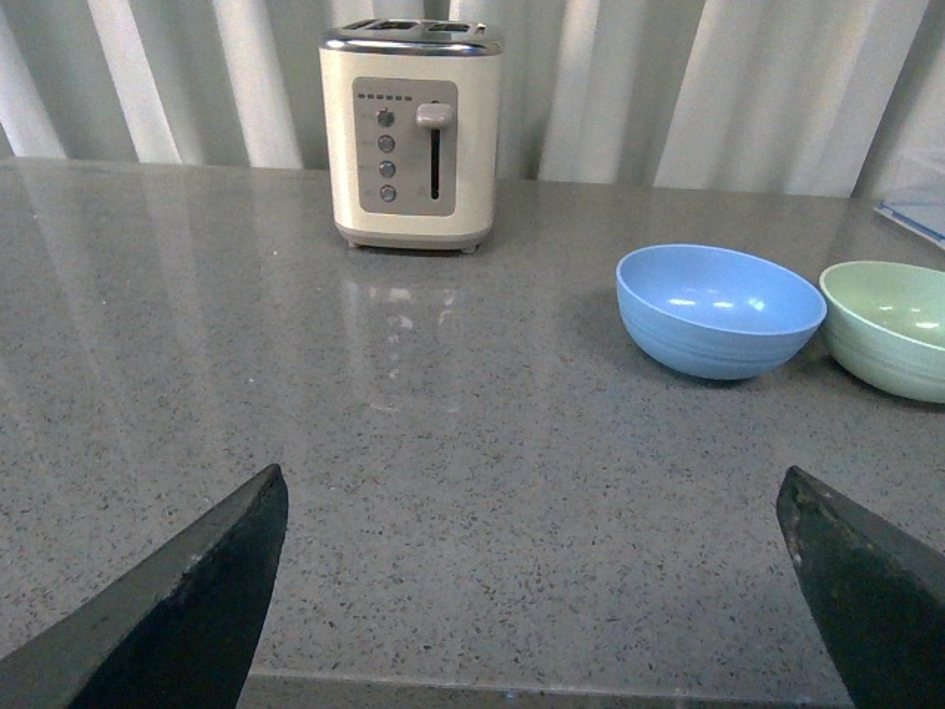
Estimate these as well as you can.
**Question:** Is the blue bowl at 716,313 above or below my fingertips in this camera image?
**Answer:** above

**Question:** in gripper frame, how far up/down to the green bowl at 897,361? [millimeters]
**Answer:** down by 106

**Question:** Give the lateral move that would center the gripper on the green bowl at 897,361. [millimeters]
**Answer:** right by 249

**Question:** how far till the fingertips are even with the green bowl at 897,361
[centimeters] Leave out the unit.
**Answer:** 22.9

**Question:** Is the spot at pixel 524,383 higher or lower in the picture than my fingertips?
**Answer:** higher

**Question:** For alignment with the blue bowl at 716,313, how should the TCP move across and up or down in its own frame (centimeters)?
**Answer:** right by 17.6, down by 12.0

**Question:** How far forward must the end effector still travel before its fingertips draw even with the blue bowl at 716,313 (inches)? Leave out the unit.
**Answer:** 12.8

